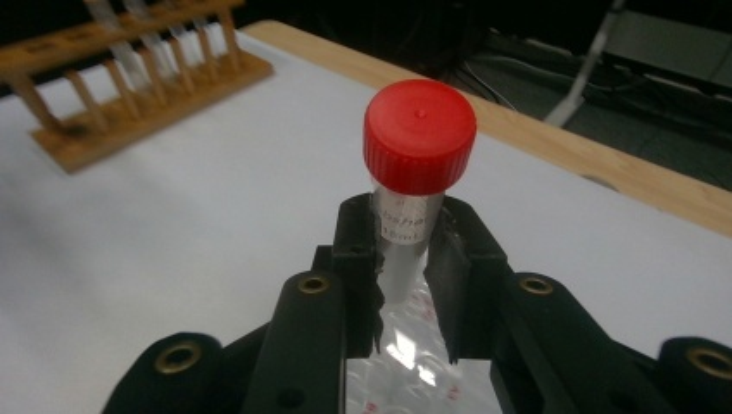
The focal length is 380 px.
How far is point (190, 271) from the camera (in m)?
0.26
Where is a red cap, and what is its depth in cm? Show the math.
Position in the image: (420, 116)
Edge pixels: (420, 80), (420, 194)
Apparent size = 194 − 80 = 114 px
Actual size ≈ 2.0 cm
Depth = focal length × actual size ÷ apparent size = 380 × 2.0 ÷ 114 = 6.7 cm
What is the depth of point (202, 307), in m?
0.25
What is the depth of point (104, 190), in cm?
31.6
